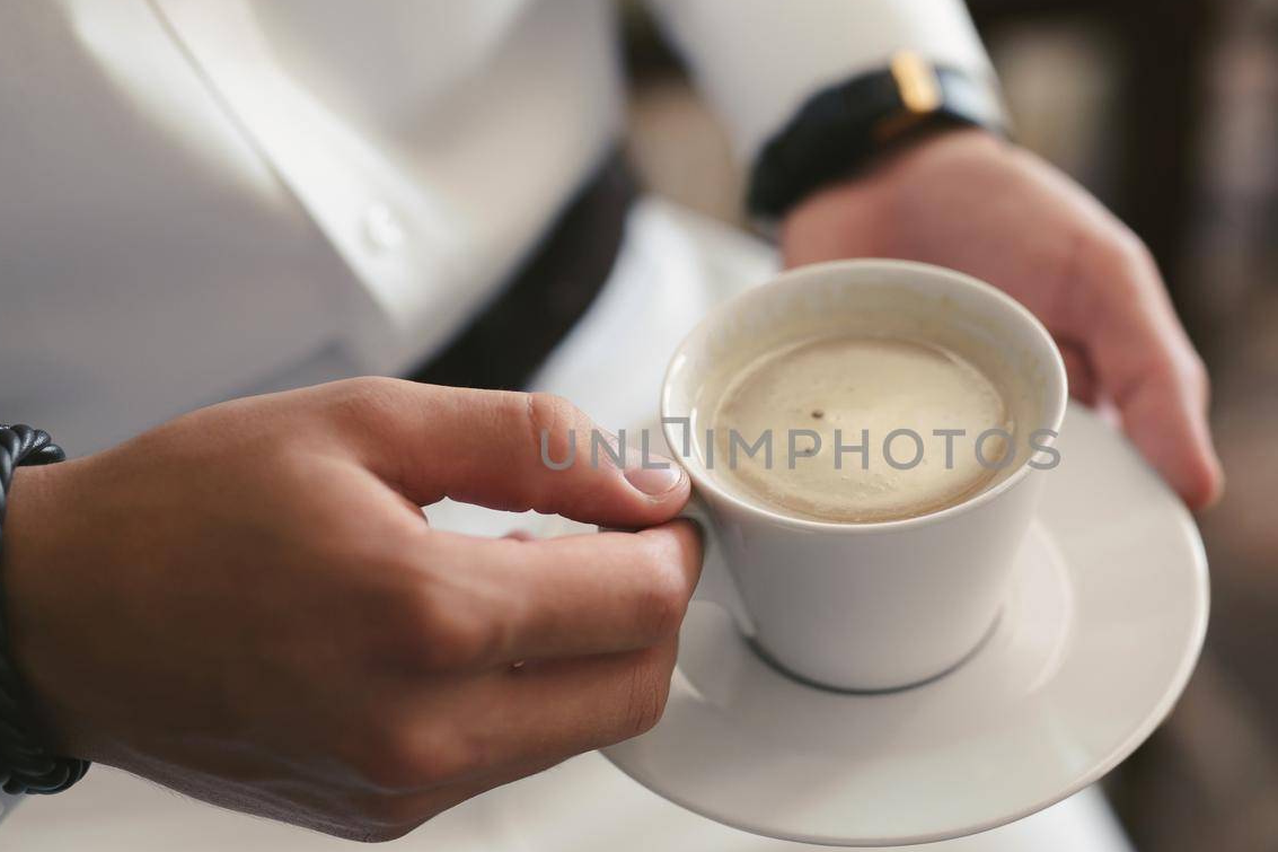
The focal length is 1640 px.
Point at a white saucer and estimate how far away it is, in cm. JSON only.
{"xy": [972, 717], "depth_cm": 34.9}
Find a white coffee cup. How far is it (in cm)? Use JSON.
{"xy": [869, 564], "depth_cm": 32.4}
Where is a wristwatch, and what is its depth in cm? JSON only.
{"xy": [865, 128], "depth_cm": 44.3}
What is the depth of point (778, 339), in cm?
37.4
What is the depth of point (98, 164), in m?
0.357
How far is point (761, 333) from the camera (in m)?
0.371
